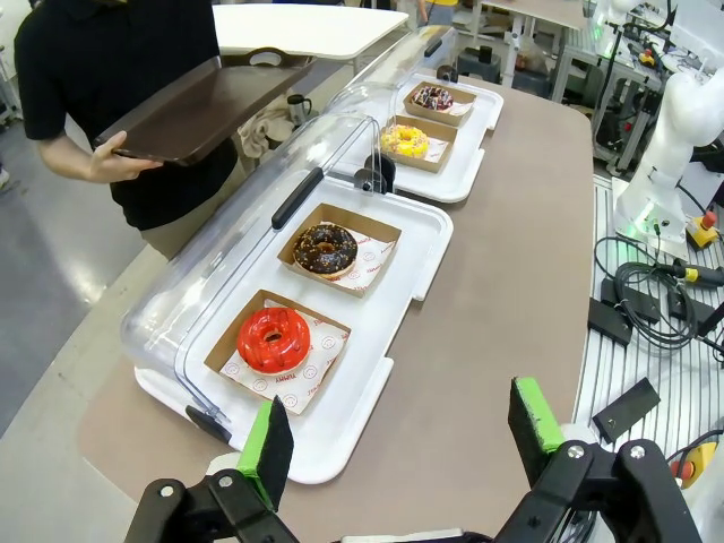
**How much greater is the camera distance to the spot at (24, 341) than to the red donut at (272, 338)? Reply in plain English.**
The distance from the camera to the spot at (24, 341) exceeds that to the red donut at (272, 338) by 3.2ft.

**Give the depth of the spot at (701, 268) relative to the camera. Reply in plain English.**
Relative to the camera, the spot at (701, 268) sits at a depth of 2.4ft.

**Can you tell how far the spot at (507, 441) is from the camera? Reply in plain English.**
By my estimate, the spot at (507, 441) is 1.5ft from the camera.

**Farther one, the spot at (120, 232) or the spot at (41, 320)? Reply in plain English.**
Between the spot at (120, 232) and the spot at (41, 320), the more distant from the lens is the spot at (120, 232).

**Find the depth of the spot at (294, 50). Reply in plain English.**
The z-distance from the camera to the spot at (294, 50) is 3.9ft.

**Please tell me the depth of the spot at (585, 93) as seen from the camera. Reply in plain English.**
Measured from the camera, the spot at (585, 93) is 8.2ft away.

**How far would I have to move to get from the red donut at (272, 338) to the spot at (507, 441) in a straight line? Reply in plain English.**
Measured point to point, the red donut at (272, 338) and the spot at (507, 441) are 1.0ft apart.

